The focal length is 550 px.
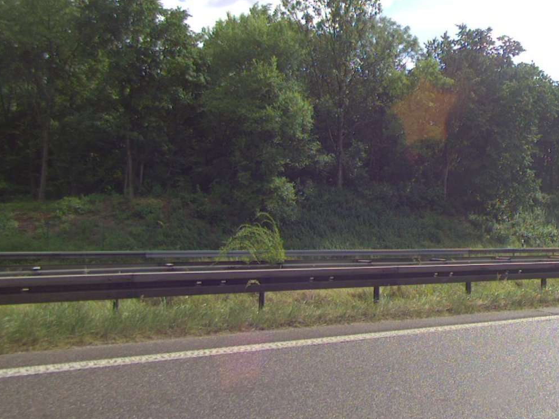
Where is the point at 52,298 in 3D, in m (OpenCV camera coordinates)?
(-2.65, 1.02, 6.97)

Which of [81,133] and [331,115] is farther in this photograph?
[331,115]

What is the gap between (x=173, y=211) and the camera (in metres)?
34.6

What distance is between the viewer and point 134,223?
3358cm

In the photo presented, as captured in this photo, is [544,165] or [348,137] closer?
[348,137]

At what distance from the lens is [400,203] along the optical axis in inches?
1639

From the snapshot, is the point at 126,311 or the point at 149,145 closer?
the point at 126,311

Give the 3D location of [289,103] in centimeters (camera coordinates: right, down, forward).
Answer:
(68, -626, 3423)

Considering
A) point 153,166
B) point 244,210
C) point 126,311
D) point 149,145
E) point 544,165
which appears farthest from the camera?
point 544,165

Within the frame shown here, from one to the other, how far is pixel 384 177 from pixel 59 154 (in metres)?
26.9

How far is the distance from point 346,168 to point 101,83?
17704 millimetres

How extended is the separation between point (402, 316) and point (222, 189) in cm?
3140

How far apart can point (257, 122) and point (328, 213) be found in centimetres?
860

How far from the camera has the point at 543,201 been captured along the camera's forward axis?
48847 millimetres

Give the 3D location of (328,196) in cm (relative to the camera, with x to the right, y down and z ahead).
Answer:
(359, -94, 3960)

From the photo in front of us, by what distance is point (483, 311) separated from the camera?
847 centimetres

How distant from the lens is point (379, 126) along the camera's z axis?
5024 cm

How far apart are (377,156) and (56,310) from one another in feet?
145

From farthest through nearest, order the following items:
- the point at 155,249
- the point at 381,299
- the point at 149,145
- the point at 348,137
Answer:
the point at 348,137, the point at 149,145, the point at 155,249, the point at 381,299

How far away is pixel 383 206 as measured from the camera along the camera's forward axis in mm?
40516

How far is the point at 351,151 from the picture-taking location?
4178cm

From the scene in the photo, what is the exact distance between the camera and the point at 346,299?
29.4ft

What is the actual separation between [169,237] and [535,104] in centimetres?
3083
